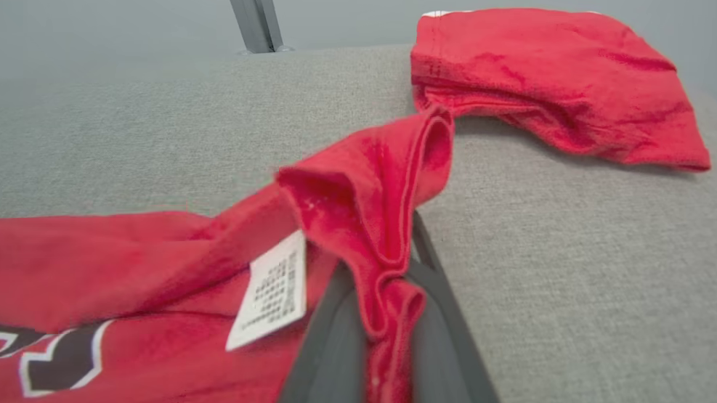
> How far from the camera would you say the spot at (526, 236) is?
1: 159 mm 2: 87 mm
1
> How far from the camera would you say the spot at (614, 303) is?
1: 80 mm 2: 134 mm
2
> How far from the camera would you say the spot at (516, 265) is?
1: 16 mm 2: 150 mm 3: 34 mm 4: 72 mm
2
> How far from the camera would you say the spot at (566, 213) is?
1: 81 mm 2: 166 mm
2
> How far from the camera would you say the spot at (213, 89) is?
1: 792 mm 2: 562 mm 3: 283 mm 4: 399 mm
3
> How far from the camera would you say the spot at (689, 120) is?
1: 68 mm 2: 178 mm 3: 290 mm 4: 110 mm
2
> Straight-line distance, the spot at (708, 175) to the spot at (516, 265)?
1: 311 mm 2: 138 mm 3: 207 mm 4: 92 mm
2
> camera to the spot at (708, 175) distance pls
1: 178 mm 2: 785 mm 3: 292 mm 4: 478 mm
1
